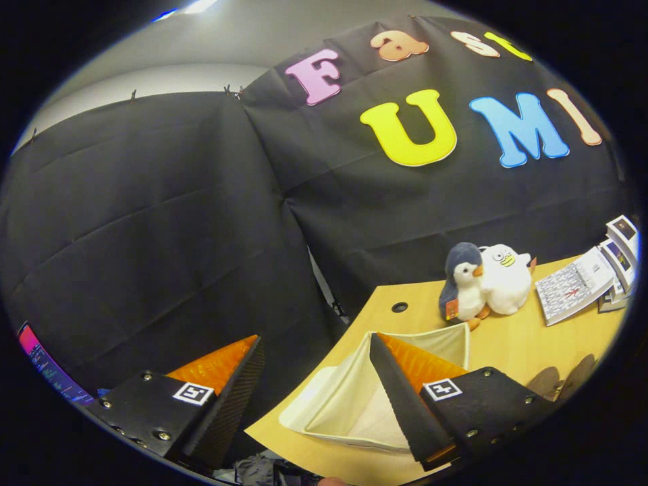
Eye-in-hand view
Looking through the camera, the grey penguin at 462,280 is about 41.9 centimetres away.
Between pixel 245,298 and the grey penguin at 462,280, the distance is 66.8 centimetres.
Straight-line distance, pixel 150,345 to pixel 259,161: 92.0 centimetres.
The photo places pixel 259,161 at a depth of 89.9 centimetres.
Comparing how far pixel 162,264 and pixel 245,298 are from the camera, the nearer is pixel 162,264.
